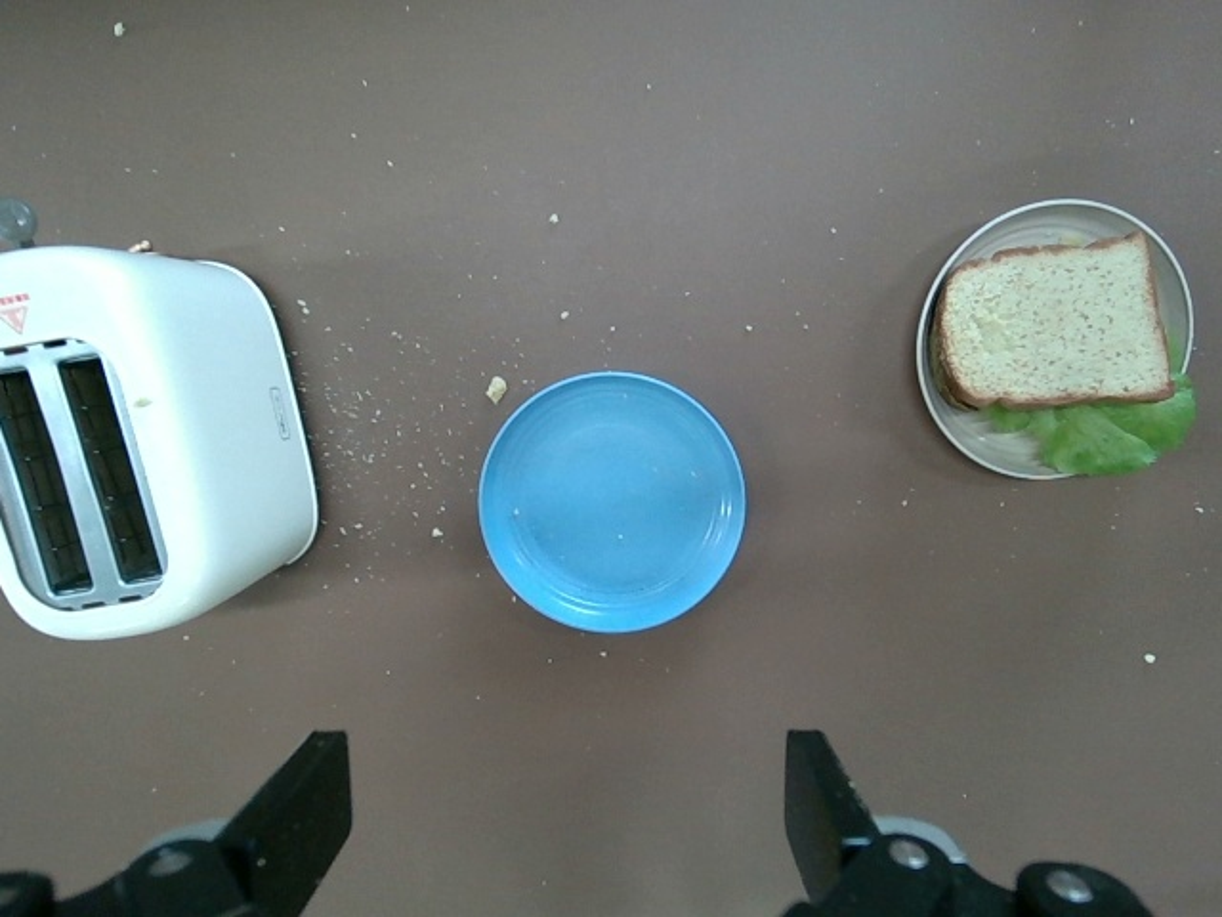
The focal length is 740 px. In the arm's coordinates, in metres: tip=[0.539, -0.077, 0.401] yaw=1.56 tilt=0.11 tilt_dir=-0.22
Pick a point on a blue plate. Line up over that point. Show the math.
Blue plate: at (613, 491)
Going straight down, the gripper lands at: (616, 444)
Error right in the image ≈ -0.003 m
Error up in the image ≈ -0.037 m
Image right, in the arm's axes = (cos(yaw), sin(yaw)) = (cos(1.56), sin(1.56)) = (0.011, 1.000)
Image up, in the arm's axes = (-sin(yaw), cos(yaw)) = (-1.000, 0.011)
Move = error right * image right + error up * image up = -0.003 * (0.011, 1.000) + (-0.037) * (-1.000, 0.011) = (0.037, -0.003) m
New position = tip + move = (0.539, -0.077) + (0.037, -0.003) = (0.576, -0.080) m
Length of the move = sqrt(0.037^2 + (-0.003)^2) = 0.037 m
Lined up already (within 0.02 m)? 0.037 >= 0.02, so no
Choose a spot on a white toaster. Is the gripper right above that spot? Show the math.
White toaster: at (159, 491)
Going straight down, the gripper lands at: (616, 444)
Error right in the image ≈ -0.247 m
Error up in the image ≈ 0.004 m
Image right, in the arm's axes = (cos(yaw), sin(yaw)) = (cos(1.56), sin(1.56)) = (0.011, 1.000)
Image up, in the arm's axes = (-sin(yaw), cos(yaw)) = (-1.000, 0.011)
Move = error right * image right + error up * image up = -0.247 * (0.011, 1.000) + 0.004 * (-1.000, 0.011) = (-0.007, -0.247) m
New position = tip + move = (0.539, -0.077) + (-0.007, -0.247) = (0.532, -0.324) m
Length of the move = sqrt((-0.007)^2 + (-0.247)^2) = 0.247 m
Lined up (within 0.02 m)? 0.247 >= 0.02, so no
